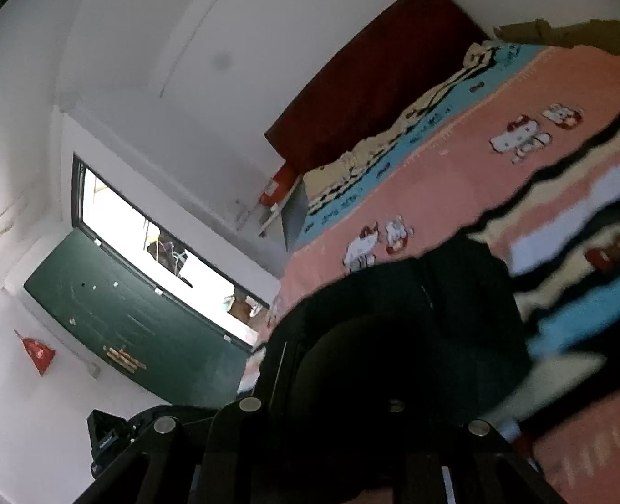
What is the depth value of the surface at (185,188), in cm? The camera is 151.4 cm from the surface at (185,188).
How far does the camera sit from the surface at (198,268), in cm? I'd estimate 321.7 cm.
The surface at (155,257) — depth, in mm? It's about 2985 mm away.
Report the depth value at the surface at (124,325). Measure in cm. 175.6 cm from the camera.
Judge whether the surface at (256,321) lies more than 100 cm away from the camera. Yes.
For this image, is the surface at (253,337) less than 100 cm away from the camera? No.
